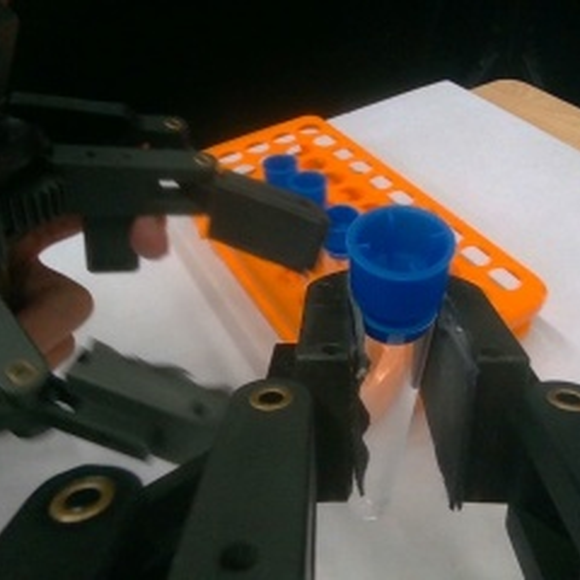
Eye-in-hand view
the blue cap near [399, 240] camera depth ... 2.9 in.
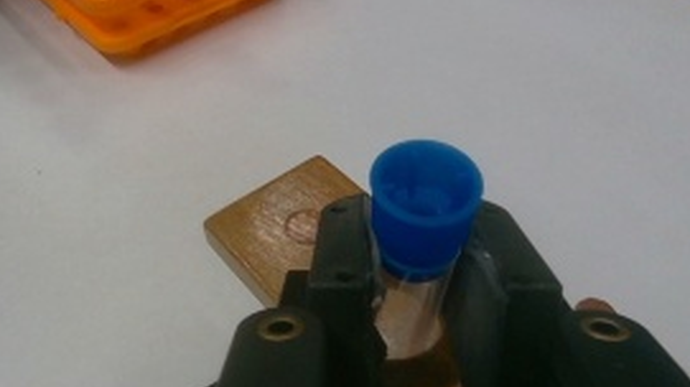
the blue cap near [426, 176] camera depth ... 3.2 in.
